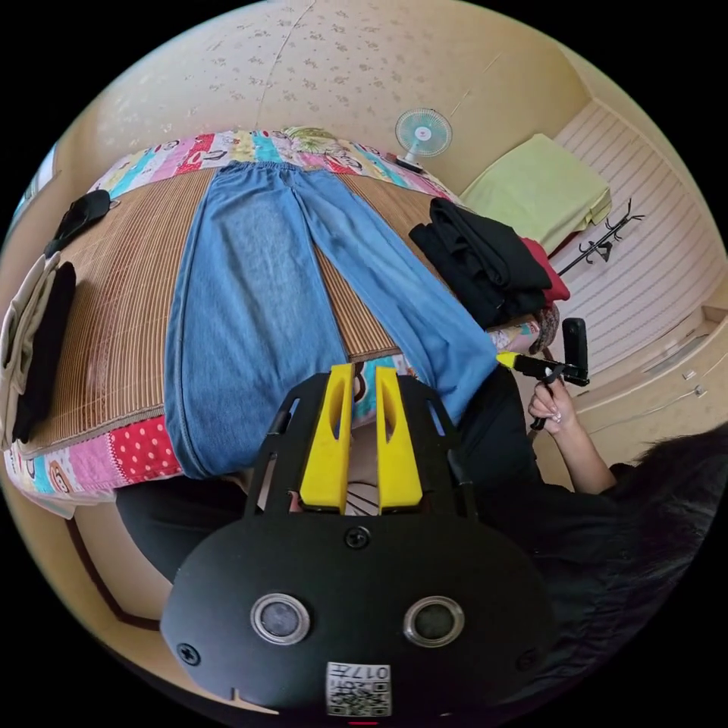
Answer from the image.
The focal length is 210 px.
The point at 417,345 sits 0.379 m from the camera.
Of the point at 251,192 and the point at 520,458, the more remote from the camera is the point at 251,192.
Of the point at 484,246 and the point at 267,312, the one with the larger depth is the point at 484,246.
Seen from the camera, the point at 236,409 lies at a depth of 0.240 m.
By my estimate, the point at 488,417 is 0.416 m from the camera.
